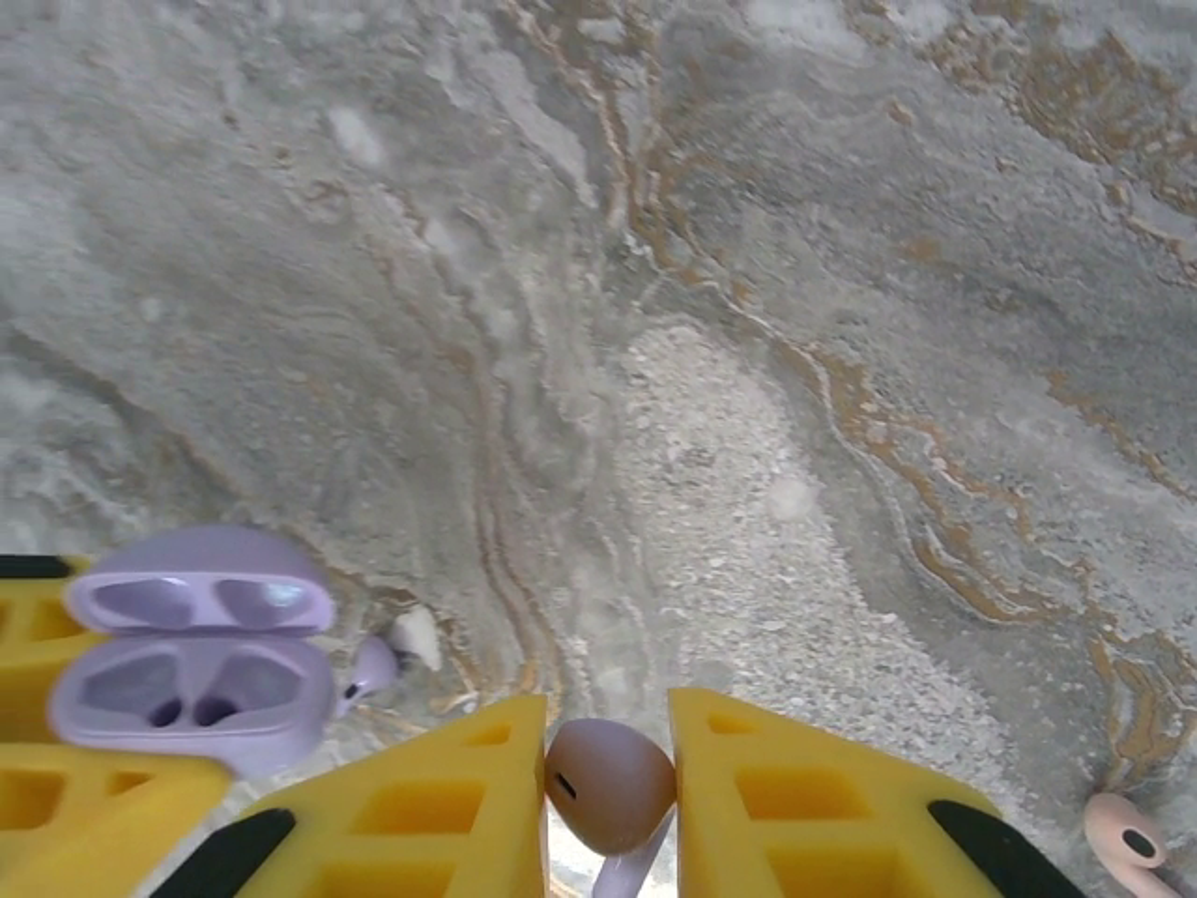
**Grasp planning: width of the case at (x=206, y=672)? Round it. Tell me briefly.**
The width across the case at (x=206, y=672) works out to 5 centimeters.

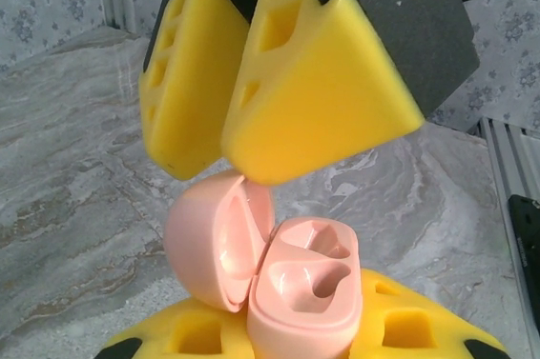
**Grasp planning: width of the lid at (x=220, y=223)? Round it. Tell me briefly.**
The width across the lid at (x=220, y=223) works out to 2 centimeters.

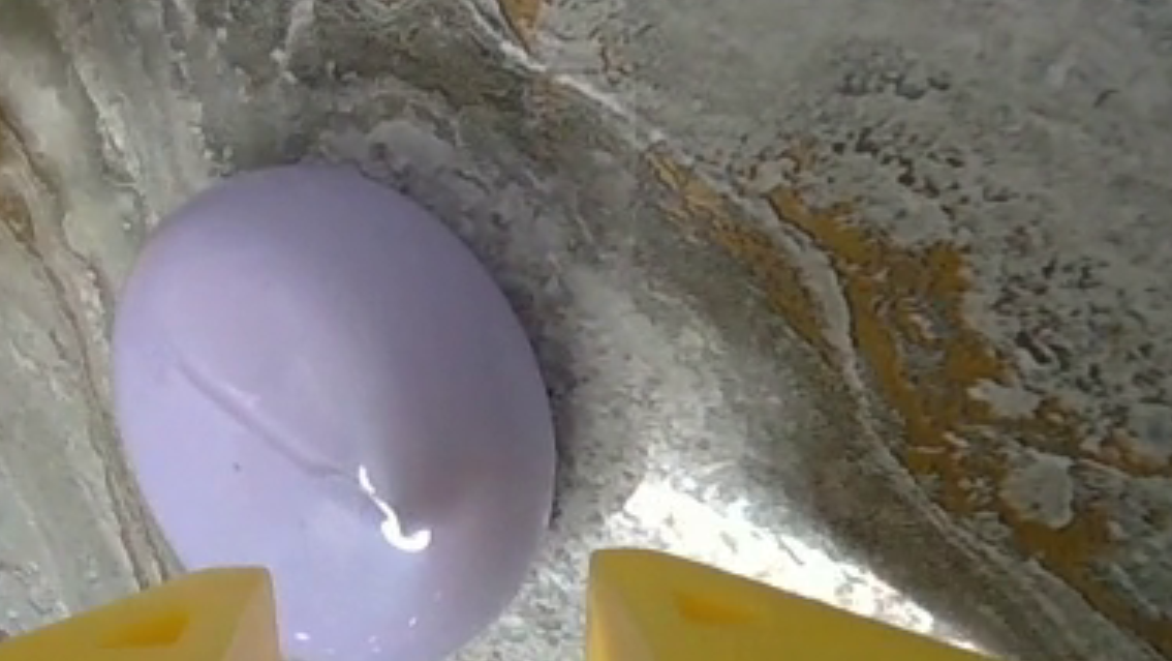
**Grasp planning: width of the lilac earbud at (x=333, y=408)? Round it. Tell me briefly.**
The width across the lilac earbud at (x=333, y=408) works out to 4 centimeters.

